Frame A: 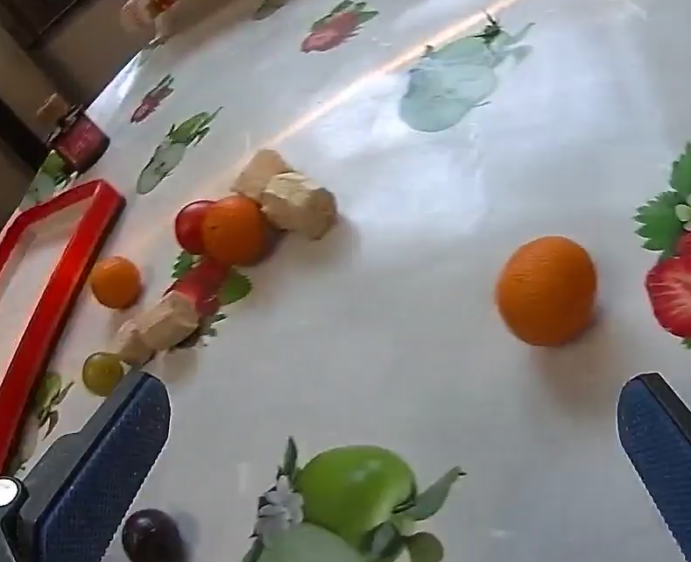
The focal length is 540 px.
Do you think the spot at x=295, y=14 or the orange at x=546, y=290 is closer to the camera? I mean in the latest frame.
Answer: The orange at x=546, y=290 is nearer the lens.
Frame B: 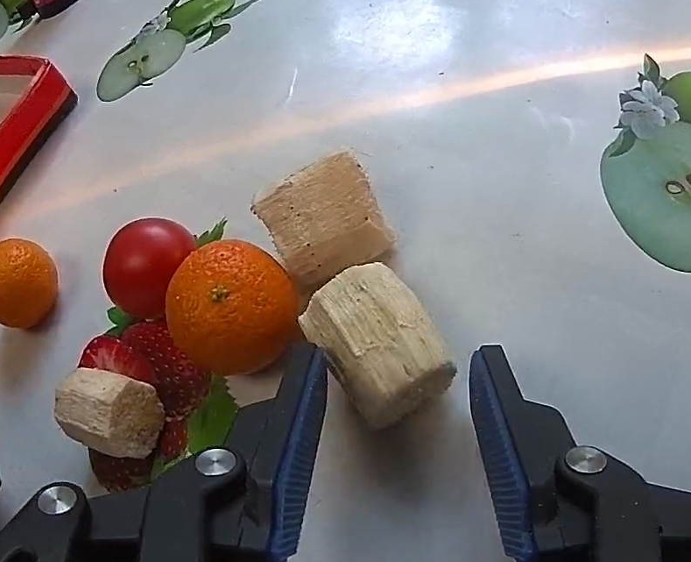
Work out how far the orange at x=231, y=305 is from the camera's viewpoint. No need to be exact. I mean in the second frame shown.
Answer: Around 13 centimeters.
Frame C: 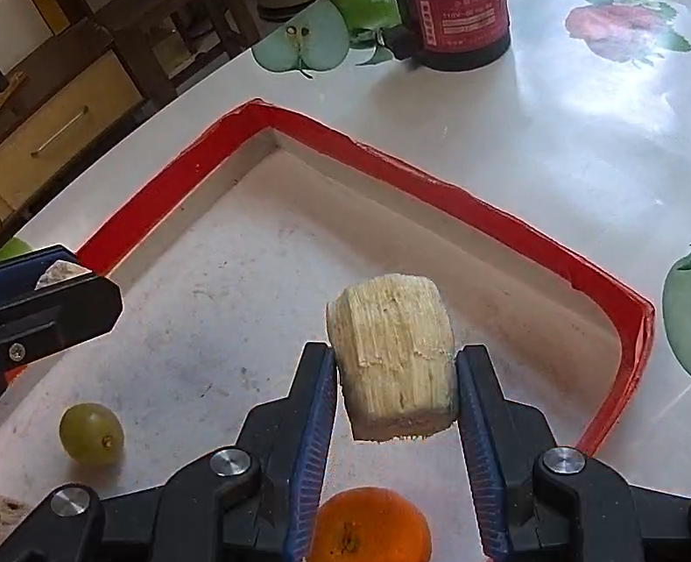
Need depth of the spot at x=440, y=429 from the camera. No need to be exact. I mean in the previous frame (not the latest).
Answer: 13 centimeters or so.
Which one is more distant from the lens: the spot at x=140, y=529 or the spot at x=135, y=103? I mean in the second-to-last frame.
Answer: That's the spot at x=135, y=103.
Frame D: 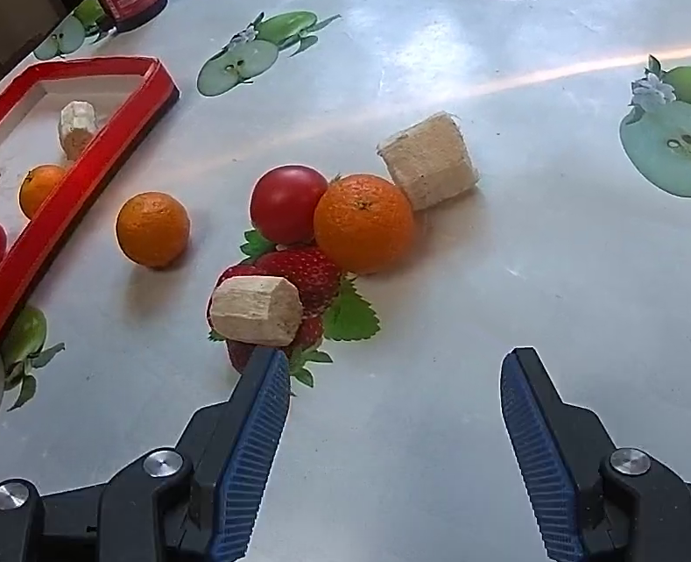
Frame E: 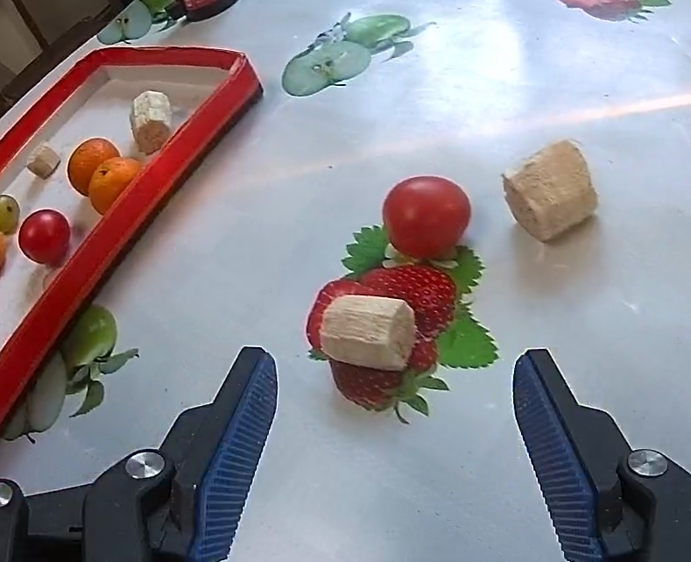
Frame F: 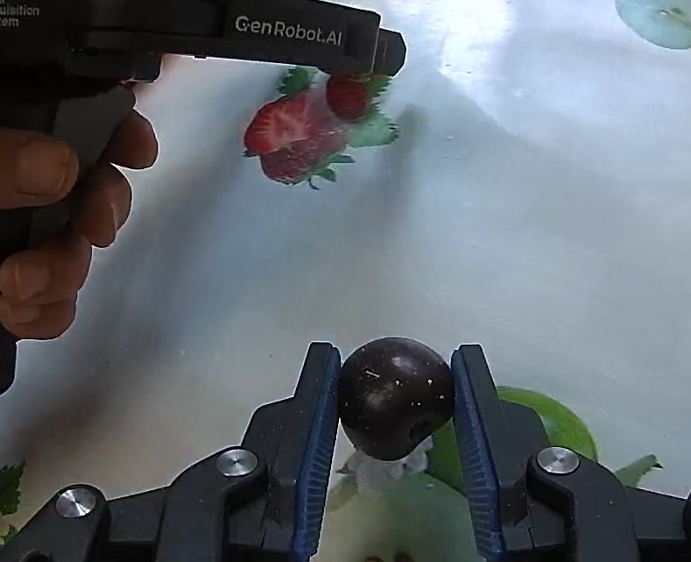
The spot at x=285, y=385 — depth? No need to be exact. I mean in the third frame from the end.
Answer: About 12 centimeters from the camera.
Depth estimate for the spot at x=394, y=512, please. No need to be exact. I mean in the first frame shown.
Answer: The spot at x=394, y=512 sits about 17 centimeters away.
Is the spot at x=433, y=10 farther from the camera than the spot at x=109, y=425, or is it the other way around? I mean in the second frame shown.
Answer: It's the spot at x=433, y=10.
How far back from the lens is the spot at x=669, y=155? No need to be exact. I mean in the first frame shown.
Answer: 19 centimeters or so.
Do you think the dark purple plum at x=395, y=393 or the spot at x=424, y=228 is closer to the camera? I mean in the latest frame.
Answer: The closer one is the dark purple plum at x=395, y=393.
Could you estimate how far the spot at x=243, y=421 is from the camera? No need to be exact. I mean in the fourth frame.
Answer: About 9 centimeters from the camera.
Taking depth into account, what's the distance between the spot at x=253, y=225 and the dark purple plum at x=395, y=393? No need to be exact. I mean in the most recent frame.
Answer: My estimate is 12 centimeters.
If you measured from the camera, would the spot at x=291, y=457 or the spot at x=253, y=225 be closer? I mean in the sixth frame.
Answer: I'd say the spot at x=291, y=457.
